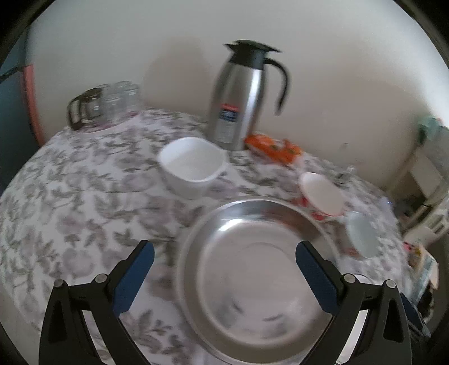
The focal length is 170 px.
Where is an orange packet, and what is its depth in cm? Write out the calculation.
Pixel: (273, 147)
Edge pixels: (250, 135), (297, 159)
Span in pixels = √((297 − 250)² + (159 − 135)²) = 53 px
Actual span ≈ 13.2 cm
Depth = focal length × actual span ÷ span in pixels = 170 × 13.2 ÷ 53 = 42.3 cm
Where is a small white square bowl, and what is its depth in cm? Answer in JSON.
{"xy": [192, 166], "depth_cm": 35.7}
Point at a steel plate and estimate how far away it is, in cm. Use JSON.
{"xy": [252, 283], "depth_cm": 20.5}
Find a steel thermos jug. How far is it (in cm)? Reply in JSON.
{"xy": [238, 98], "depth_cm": 33.3}
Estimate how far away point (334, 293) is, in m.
0.056
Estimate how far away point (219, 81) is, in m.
0.327
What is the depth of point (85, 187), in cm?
26.7
